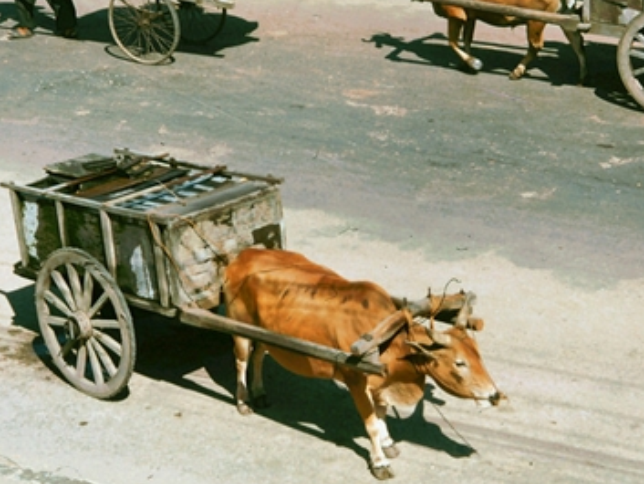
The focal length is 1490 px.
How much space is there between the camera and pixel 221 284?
10.4m

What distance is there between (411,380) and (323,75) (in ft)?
29.3

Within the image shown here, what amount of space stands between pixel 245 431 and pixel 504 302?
2.65 m

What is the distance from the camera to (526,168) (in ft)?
48.0

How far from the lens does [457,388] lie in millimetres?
8969

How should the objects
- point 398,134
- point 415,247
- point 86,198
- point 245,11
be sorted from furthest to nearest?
point 245,11
point 398,134
point 415,247
point 86,198

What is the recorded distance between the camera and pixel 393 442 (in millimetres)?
9939

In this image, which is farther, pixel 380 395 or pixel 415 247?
pixel 415 247

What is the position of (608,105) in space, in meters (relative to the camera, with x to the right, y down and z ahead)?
(3.14, -1.50, 16.17)

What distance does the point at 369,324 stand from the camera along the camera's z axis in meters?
9.41

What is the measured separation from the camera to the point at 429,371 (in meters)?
9.07

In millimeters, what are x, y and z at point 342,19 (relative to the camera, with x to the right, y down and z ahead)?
(265, -2967, 19846)

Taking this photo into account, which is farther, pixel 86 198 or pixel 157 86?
pixel 157 86

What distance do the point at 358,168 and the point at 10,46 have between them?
6.53 m

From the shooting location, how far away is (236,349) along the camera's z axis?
10360mm

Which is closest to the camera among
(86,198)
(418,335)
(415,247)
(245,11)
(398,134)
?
(418,335)

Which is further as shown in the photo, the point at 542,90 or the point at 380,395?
the point at 542,90

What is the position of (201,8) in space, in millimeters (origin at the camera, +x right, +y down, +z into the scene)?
(-1535, -2981, 19105)

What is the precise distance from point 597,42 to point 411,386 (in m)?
10.1

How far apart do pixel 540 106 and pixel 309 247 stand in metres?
4.23

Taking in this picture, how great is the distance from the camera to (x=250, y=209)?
34.7 ft

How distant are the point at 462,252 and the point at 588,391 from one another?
2636 mm

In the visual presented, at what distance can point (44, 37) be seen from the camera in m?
19.8
